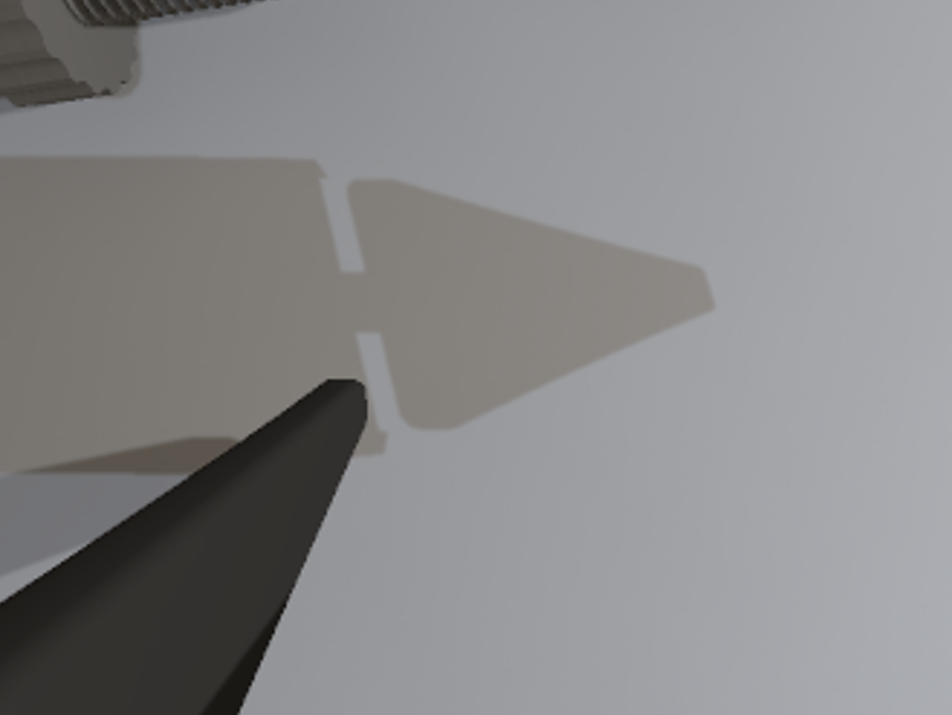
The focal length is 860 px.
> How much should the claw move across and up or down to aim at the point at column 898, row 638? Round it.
Right by 5 cm; down by 6 cm
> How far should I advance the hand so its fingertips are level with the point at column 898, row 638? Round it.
3 cm
